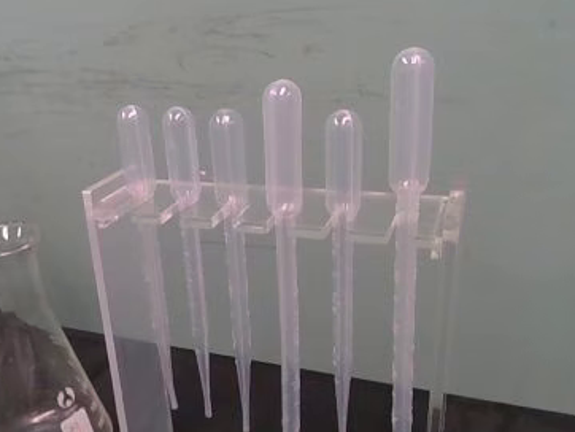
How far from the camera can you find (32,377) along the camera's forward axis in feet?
1.085

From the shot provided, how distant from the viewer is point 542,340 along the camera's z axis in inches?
26.41

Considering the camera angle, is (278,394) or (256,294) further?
(256,294)

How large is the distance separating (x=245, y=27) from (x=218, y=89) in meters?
0.073

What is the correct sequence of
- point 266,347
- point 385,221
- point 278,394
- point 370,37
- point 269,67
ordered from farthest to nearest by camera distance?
point 266,347 > point 269,67 > point 370,37 > point 278,394 > point 385,221

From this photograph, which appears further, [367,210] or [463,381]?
[463,381]

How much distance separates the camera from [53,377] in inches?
13.26

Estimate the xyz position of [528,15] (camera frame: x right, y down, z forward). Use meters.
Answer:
(0.205, -0.172, 0.575)

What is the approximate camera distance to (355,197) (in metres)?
0.245

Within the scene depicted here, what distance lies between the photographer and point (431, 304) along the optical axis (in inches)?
26.32

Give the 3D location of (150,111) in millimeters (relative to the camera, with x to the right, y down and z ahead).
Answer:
(-162, -122, 727)

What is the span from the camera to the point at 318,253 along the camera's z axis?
70.5 centimetres

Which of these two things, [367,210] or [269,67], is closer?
[367,210]

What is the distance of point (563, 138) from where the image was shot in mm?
600

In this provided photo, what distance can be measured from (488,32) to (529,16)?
34mm

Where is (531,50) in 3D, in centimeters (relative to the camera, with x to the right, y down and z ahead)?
(21.1, -14.4, 58.3)

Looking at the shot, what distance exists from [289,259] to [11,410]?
193 millimetres

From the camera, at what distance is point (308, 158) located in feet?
2.256

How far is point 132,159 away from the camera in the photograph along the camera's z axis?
0.270 metres

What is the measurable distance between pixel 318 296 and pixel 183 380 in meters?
0.305

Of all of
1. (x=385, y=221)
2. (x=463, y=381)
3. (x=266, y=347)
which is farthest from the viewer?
(x=266, y=347)

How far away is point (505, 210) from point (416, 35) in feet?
0.621

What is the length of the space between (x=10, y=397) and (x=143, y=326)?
0.094m
